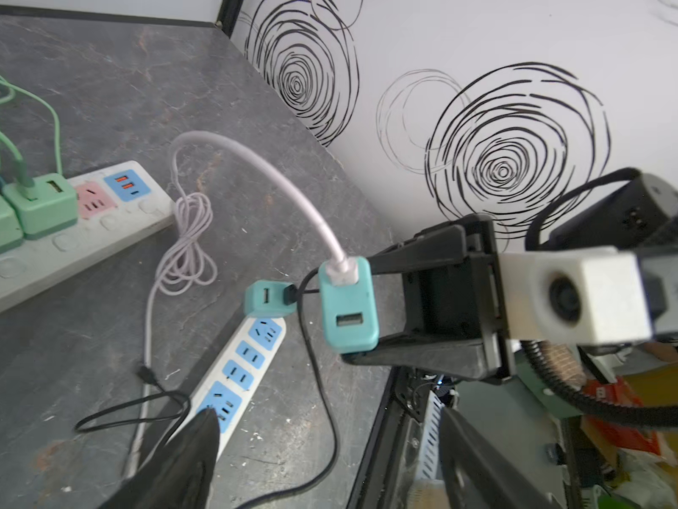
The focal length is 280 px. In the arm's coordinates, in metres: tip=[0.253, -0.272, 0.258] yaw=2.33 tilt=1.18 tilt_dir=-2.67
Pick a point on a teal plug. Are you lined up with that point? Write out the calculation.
Teal plug: pixel (348, 309)
Where the gripper would land if it went straight down: (169, 460)
Error right in the image ≈ 0.016 m
Error up in the image ≈ 0.044 m
Image right, in the arm's axes = (cos(yaw), sin(yaw)) = (cos(2.33), sin(2.33)) = (-0.688, 0.725)
Image up, in the arm's axes = (-sin(yaw), cos(yaw)) = (-0.725, -0.688)
Move = error right · image right + error up · image up = 0.016 · (-0.688, 0.725) + 0.044 · (-0.725, -0.688) = (-0.043, -0.019) m
Goal = tip + move = (0.253, -0.272) + (-0.043, -0.019) = (0.210, -0.291) m
Length of the move = √((-0.043)² + (-0.019)²) = 0.047 m
Lined up (within 0.02 m)? 0.047 ≥ 0.02, so no
